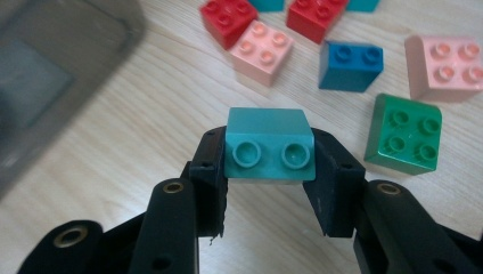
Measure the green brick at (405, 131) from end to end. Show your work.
Physical span ≈ 4.2 cm
Endpoints: (398, 170), (412, 101)
Apparent span = √((412 − 398)² + (170 − 101)²) = 70 px
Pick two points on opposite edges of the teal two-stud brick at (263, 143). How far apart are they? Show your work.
Physical span ≈ 3.3 cm
Endpoints: (226, 142), (314, 145)
Apparent span = √((314 − 226)² + (145 − 142)²) = 88 px
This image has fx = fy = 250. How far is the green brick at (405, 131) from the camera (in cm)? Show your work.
Depth = focal length × physical span ÷ apparent span = 250 × 4.2 ÷ 70 = 15.0 cm
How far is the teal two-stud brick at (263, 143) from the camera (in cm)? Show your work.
Depth = focal length × physical span ÷ apparent span = 250 × 3.3 ÷ 88 = 9.4 cm
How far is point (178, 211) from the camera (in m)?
0.061
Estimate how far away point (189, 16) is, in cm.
20.2
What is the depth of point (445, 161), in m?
0.153
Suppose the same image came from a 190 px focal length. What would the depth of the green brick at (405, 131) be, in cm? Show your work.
Depth = focal length × physical span ÷ apparent span = 190 × 4.2 ÷ 70 = 11.4 cm
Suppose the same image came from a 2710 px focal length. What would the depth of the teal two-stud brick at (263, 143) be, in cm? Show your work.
Depth = focal length × physical span ÷ apparent span = 2710 × 3.3 ÷ 88 = 101.6 cm
